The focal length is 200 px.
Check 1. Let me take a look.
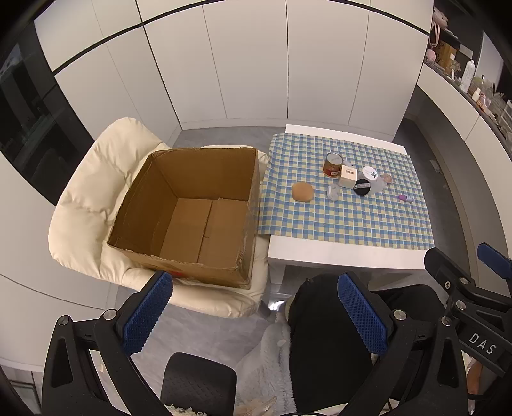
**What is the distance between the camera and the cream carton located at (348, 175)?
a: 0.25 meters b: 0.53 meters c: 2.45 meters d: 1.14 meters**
b

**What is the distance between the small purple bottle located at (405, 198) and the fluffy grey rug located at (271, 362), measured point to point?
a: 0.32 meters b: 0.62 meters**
b

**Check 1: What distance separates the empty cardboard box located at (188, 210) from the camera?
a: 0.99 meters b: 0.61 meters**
b

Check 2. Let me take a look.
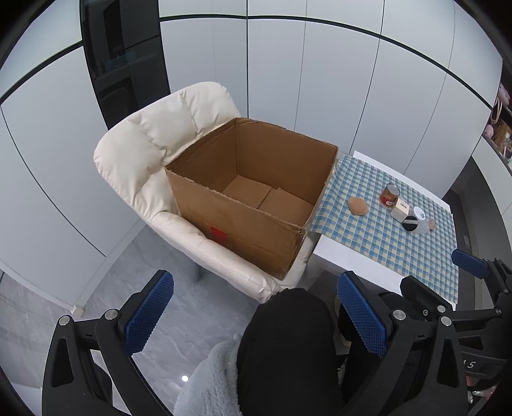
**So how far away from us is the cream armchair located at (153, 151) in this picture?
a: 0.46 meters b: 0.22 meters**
a

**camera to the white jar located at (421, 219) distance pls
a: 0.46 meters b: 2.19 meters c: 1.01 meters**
a

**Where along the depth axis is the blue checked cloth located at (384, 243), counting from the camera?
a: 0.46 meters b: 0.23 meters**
a

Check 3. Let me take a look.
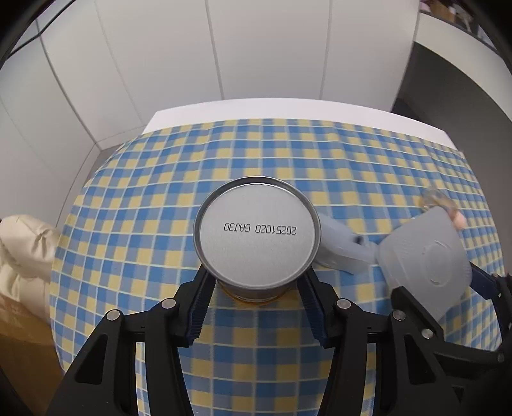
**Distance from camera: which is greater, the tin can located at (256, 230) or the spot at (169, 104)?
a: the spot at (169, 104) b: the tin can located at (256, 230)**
a

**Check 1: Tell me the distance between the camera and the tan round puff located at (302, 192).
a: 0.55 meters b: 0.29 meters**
a

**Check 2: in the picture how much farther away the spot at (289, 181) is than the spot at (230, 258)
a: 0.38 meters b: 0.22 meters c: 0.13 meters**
b

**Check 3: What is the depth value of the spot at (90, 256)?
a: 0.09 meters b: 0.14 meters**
b

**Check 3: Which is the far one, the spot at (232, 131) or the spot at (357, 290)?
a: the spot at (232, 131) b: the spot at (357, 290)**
a

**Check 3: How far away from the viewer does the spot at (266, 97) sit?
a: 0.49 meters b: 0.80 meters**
b

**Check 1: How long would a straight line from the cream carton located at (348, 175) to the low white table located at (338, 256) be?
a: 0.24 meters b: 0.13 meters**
a

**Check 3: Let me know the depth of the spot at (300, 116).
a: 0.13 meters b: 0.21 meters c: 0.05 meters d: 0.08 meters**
b

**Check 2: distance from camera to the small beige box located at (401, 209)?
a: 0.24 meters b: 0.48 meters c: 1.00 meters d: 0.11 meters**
b

